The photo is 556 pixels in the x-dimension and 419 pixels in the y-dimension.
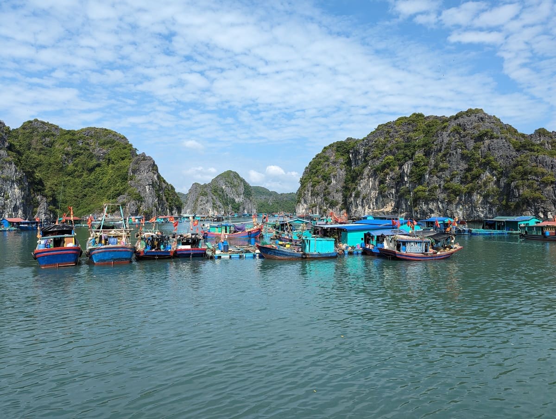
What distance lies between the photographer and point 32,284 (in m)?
33.6

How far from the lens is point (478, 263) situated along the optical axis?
4438 centimetres

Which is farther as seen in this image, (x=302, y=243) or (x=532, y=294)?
(x=302, y=243)

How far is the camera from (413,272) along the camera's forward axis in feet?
129

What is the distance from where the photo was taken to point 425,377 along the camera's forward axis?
14852 mm

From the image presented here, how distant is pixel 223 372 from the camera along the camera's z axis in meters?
15.4

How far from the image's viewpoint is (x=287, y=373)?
49.9 ft

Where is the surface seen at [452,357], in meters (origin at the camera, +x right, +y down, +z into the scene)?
(7.80, 6.62, 16.73)

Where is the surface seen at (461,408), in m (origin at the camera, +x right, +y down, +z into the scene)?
(6.18, 6.71, 12.61)

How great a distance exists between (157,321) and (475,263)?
38498mm

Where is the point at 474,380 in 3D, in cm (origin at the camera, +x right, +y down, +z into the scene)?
(768, 667, 1461)

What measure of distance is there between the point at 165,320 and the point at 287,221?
44404mm

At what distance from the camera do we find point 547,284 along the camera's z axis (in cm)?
3191

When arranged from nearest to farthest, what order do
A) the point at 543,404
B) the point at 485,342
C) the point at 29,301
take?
the point at 543,404 < the point at 485,342 < the point at 29,301

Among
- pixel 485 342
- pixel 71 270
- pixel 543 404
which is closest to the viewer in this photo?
pixel 543 404

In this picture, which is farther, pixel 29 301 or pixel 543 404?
pixel 29 301

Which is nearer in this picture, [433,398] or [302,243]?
[433,398]

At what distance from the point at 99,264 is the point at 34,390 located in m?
32.5

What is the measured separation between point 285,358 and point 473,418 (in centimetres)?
753

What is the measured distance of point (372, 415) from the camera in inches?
480

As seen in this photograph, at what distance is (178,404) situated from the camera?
510 inches

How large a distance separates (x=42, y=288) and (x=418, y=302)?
1196 inches

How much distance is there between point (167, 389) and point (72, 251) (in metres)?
34.6
